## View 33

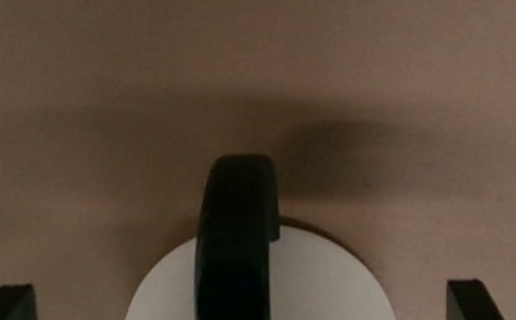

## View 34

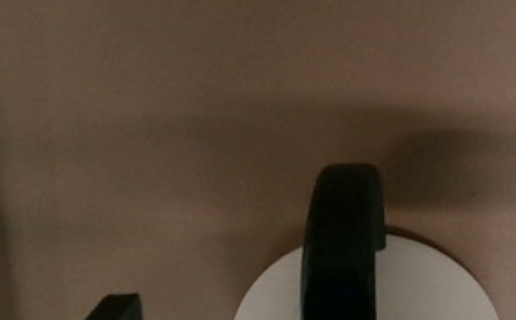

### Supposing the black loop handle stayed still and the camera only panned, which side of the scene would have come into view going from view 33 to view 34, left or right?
left

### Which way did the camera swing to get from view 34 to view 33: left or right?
right

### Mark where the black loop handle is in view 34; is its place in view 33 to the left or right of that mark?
left

